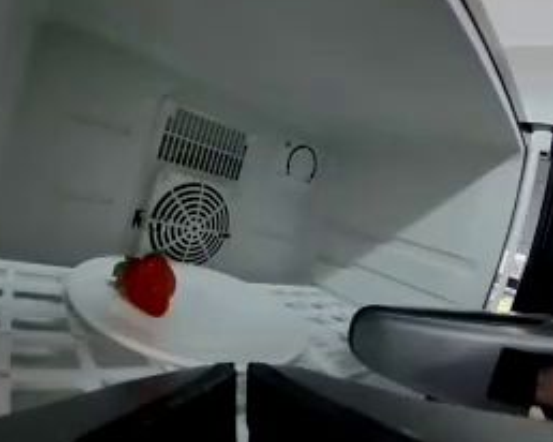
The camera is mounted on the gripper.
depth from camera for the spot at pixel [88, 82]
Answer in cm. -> Estimated at 20.4 centimeters.
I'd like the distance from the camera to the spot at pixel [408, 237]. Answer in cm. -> 31.5 centimeters or so.
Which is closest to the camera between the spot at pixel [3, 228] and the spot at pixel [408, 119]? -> The spot at pixel [3, 228], by the look of it.
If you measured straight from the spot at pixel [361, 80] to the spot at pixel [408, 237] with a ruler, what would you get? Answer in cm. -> About 17.1 centimeters apart.
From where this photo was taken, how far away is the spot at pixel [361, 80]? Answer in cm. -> It's roughly 20.8 centimeters from the lens.
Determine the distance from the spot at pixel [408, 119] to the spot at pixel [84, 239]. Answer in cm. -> Roughly 27.7 centimeters in a straight line.
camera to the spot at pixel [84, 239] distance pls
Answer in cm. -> Somewhere near 22.8 centimeters.
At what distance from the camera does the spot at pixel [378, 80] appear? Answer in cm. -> About 20.0 centimeters.
